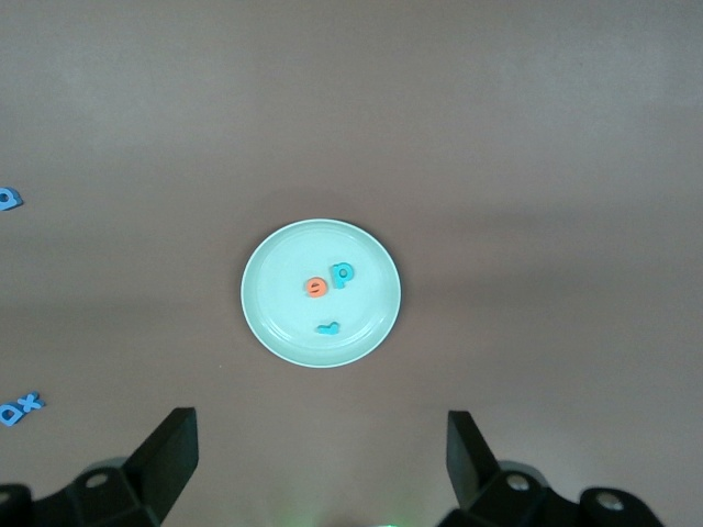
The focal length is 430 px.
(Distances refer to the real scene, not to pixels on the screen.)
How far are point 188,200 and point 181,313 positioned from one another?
15.0 cm

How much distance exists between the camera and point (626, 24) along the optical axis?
477 mm

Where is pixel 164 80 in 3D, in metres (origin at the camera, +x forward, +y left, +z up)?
(0.475, 0.214, 0.208)

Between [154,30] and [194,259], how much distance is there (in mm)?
262

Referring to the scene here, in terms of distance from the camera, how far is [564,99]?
1.632 feet

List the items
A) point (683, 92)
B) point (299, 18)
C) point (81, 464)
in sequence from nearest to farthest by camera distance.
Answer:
point (299, 18), point (683, 92), point (81, 464)

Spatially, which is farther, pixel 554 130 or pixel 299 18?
pixel 554 130

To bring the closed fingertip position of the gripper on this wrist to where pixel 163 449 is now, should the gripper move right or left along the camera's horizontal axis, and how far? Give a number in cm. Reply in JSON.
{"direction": "left", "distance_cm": 4.5}

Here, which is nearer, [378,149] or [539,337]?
[378,149]

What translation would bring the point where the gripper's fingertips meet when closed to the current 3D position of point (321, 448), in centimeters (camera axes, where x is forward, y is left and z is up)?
(46.2, 3.8, -21.1)

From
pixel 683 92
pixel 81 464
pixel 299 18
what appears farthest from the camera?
pixel 81 464

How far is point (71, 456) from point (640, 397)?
0.84m

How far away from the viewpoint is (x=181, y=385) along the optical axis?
1.927 ft

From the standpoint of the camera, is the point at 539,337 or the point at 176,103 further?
the point at 539,337

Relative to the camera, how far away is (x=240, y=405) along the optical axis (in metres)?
0.60

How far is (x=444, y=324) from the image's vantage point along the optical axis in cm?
57.5

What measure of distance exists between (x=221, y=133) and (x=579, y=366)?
57.1 cm

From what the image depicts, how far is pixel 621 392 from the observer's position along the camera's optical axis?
0.61m

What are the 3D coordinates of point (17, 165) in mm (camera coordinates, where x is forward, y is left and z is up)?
(494, 396, 118)

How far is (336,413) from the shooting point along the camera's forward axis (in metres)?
0.61

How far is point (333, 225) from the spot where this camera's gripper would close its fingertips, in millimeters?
368

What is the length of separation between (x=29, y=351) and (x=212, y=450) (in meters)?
0.28

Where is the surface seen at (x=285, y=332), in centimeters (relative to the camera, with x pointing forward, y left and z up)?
(56.1, 9.1, -8.8)

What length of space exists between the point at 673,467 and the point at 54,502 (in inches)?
32.88

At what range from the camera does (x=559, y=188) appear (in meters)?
0.53

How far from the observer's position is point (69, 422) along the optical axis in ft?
1.96

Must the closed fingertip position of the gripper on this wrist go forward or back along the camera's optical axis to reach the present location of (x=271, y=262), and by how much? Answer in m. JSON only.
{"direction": "forward", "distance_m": 0.369}
